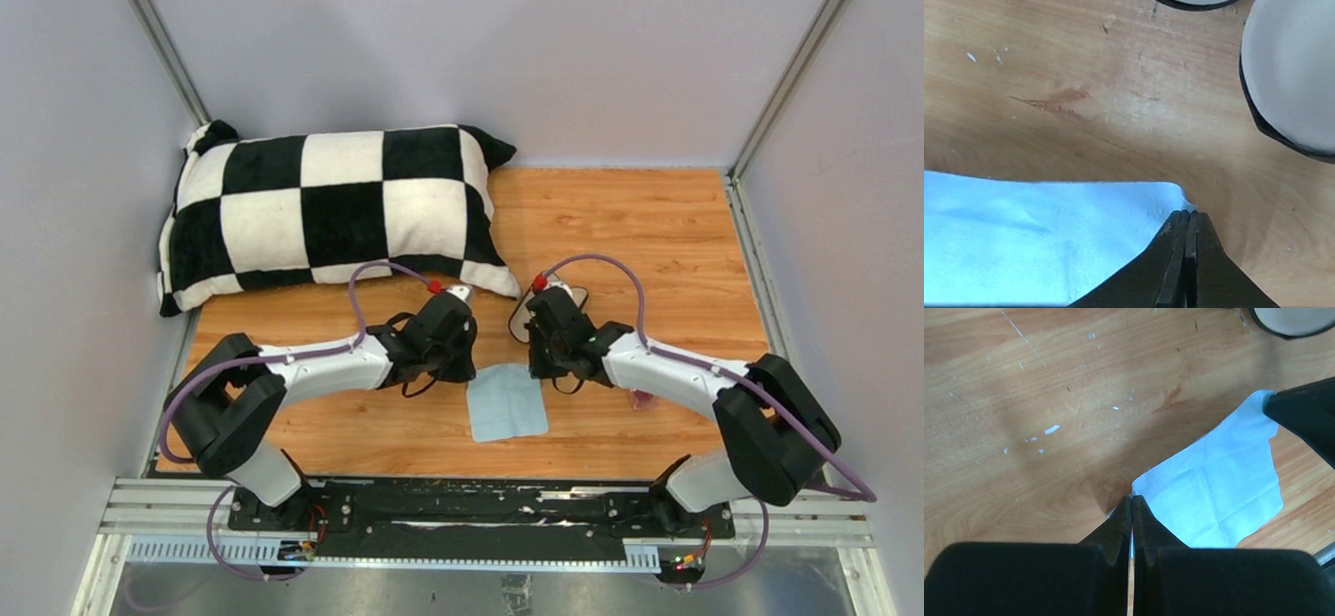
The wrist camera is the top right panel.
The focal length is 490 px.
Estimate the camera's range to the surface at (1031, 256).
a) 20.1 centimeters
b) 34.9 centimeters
a
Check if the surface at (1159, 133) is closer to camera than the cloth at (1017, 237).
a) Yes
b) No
a
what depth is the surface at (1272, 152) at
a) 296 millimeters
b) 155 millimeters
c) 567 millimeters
b
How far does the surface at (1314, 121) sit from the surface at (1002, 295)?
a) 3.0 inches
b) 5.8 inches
b
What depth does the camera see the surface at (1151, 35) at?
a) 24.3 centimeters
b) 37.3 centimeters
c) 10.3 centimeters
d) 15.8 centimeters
d
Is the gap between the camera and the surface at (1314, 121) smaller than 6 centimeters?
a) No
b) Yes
a
